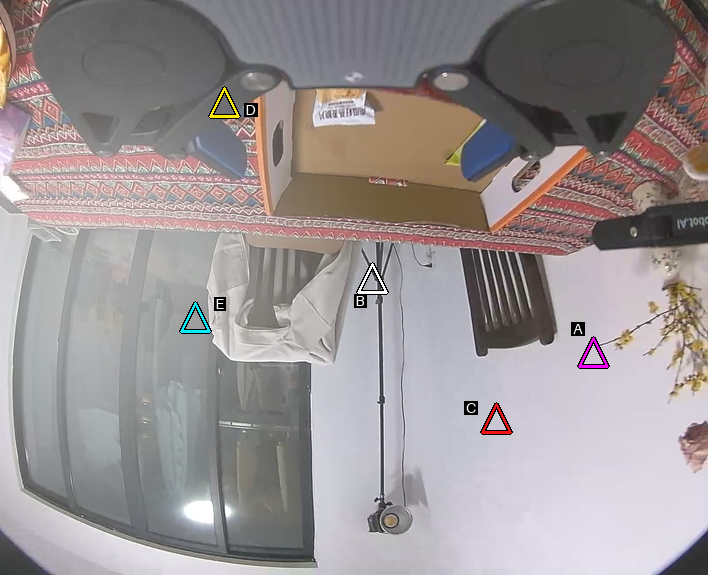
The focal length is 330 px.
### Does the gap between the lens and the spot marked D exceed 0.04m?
yes

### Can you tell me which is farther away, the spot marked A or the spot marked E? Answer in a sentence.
Ranking the spot marked A and the spot marked E by depth, the farther comes out as the spot marked E.

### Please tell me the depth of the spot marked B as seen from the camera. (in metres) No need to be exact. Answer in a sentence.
The distance between the camera and the spot marked B comes out to 1.91m.

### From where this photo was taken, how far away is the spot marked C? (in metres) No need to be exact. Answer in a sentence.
The estimated depth of the spot marked C from the camera is 1.00m.

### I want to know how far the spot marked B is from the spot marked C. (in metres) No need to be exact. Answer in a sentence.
The straight-line distance between the spot marked B and the spot marked C is 1.09m.

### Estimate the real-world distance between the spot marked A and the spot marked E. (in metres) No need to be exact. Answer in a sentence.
Going straight from the spot marked A to the spot marked E covers 2.29m.

